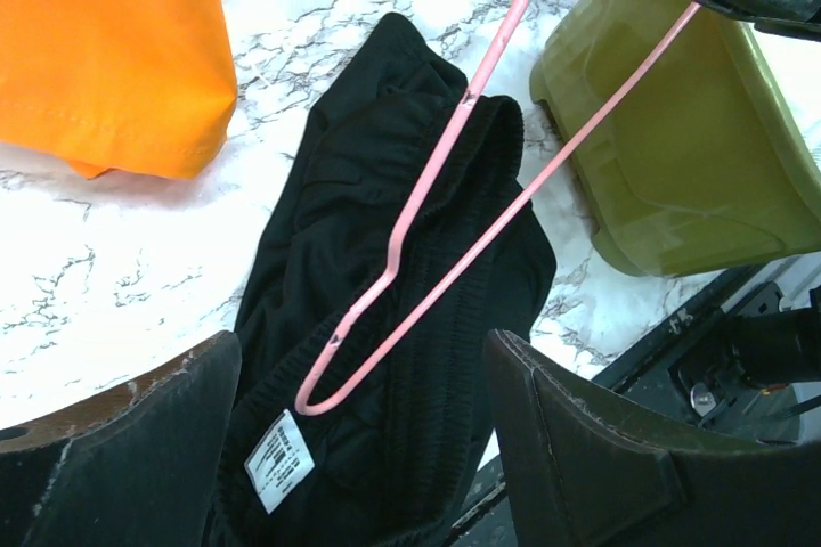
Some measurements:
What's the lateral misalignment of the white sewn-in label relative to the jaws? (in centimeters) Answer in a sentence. Measured left/right from the fingertips, the white sewn-in label sits 4.2 cm left.
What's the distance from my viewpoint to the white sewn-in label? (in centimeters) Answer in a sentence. The distance from the camera to the white sewn-in label is 22.0 cm.
